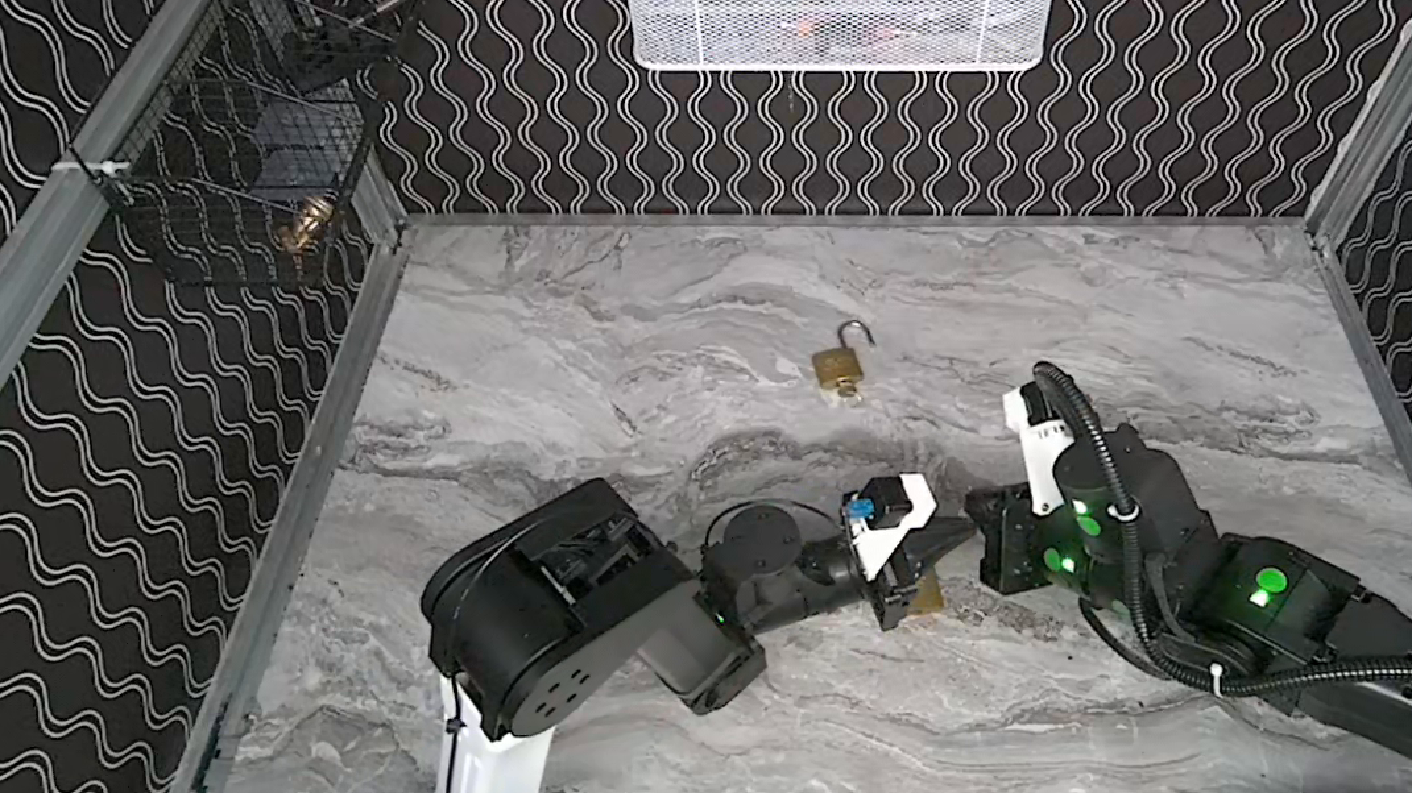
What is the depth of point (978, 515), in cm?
75.3
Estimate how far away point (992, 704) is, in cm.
86.4
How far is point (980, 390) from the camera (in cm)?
107.0
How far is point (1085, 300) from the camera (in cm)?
115.5
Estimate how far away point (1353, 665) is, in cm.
50.1
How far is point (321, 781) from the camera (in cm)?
82.4
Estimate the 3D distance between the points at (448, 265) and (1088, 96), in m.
0.78
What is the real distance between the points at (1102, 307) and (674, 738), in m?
0.66
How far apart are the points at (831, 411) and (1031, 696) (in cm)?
34.7
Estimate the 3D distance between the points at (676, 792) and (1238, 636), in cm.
50.1
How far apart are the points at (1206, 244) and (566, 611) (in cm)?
96.1
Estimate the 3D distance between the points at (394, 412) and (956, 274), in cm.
65.1
